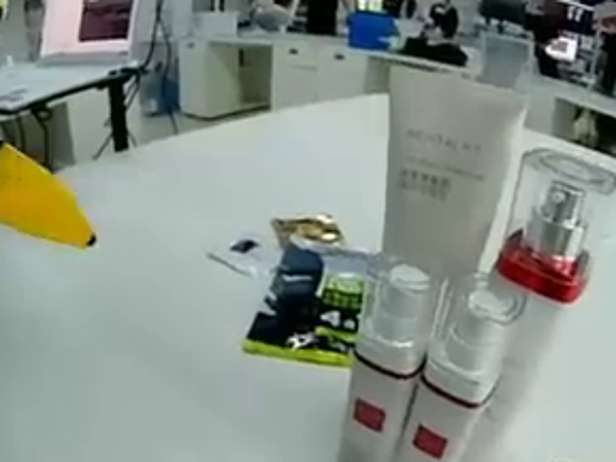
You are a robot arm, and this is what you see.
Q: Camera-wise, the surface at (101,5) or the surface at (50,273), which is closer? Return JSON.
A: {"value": "surface at (50,273)"}
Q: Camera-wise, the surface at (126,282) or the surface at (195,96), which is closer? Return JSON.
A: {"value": "surface at (126,282)"}
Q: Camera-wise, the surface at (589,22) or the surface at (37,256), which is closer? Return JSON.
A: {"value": "surface at (37,256)"}
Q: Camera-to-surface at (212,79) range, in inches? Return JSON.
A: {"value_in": 138}
